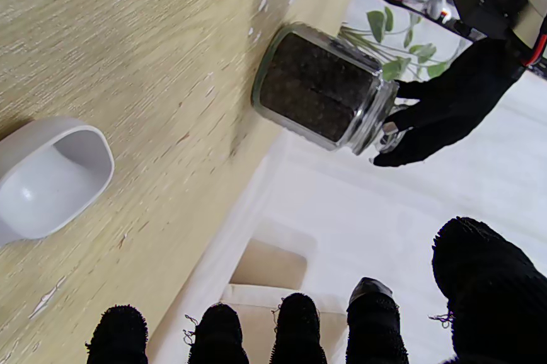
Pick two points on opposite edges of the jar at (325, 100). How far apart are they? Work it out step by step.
Real size ≈ 11.0 cm
Edge pixels: (306, 138), (354, 46)
Apparent size = sqrt((354 - 306)^2 + (138 - 46)^2) = 104 px
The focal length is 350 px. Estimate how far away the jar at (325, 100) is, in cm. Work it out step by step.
Distance = focal length * real size / apparent size = 350 * 11.0 / 104 = 37.0 cm
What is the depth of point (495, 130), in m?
0.929
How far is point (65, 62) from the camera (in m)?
0.130
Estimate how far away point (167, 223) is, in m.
0.341
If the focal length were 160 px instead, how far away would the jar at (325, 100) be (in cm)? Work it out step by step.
Distance = focal length * real size / apparent size = 160 * 11.0 / 104 = 16.9 cm
